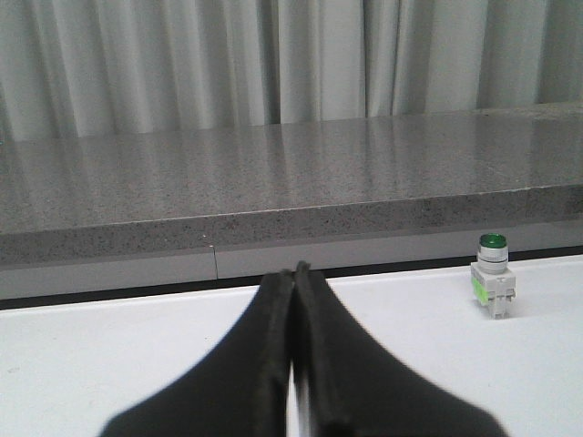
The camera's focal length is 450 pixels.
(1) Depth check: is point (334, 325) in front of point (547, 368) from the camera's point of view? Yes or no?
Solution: yes
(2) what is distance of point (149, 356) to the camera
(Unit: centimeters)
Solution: ~42.9 centimetres
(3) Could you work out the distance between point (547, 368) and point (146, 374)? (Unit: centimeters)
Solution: ~34.9 centimetres
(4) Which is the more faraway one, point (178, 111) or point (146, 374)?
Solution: point (178, 111)
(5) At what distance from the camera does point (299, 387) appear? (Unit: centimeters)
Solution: ~9.9 centimetres
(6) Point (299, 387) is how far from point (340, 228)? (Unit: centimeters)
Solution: ~43.0 centimetres
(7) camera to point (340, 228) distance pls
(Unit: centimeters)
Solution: ~52.5 centimetres
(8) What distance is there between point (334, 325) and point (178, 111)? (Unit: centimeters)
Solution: ~112.3 centimetres
